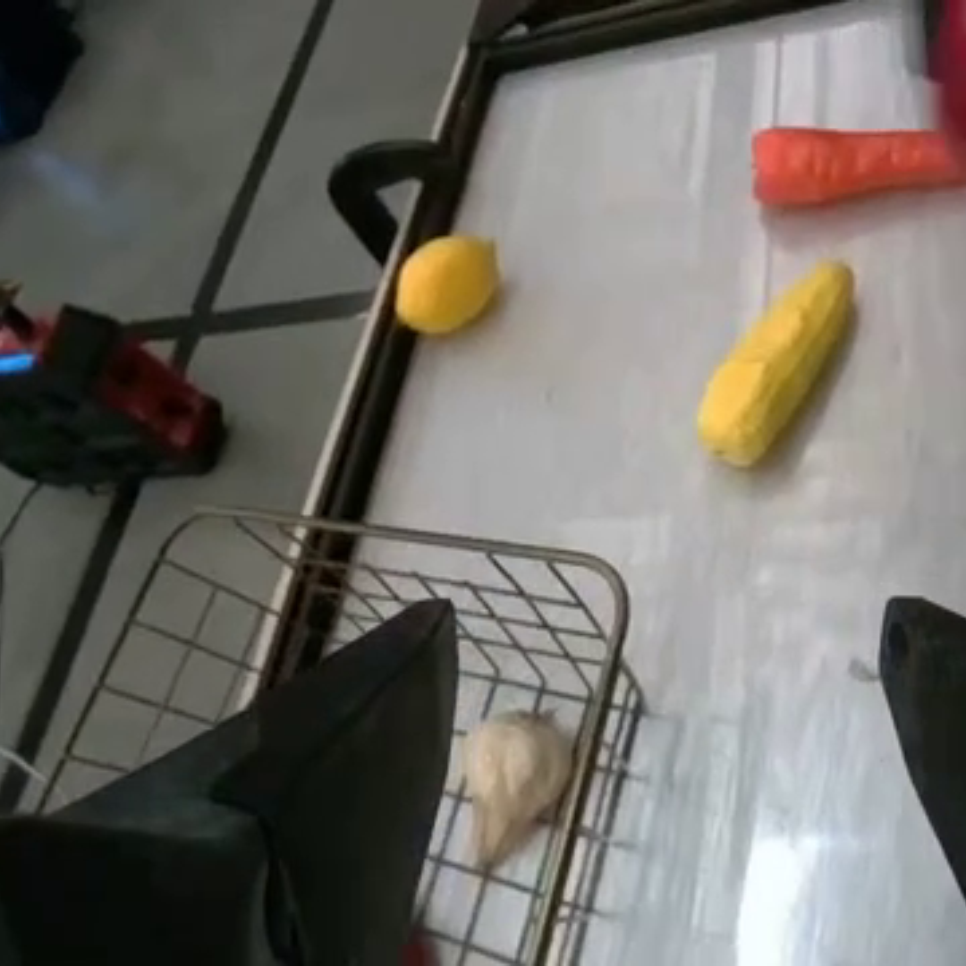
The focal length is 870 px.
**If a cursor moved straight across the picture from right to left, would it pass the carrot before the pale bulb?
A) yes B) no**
A

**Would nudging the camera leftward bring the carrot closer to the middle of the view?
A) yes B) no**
B

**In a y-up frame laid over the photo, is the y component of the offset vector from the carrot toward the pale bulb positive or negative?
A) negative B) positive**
A

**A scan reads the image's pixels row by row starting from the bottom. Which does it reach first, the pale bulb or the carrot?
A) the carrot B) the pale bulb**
B

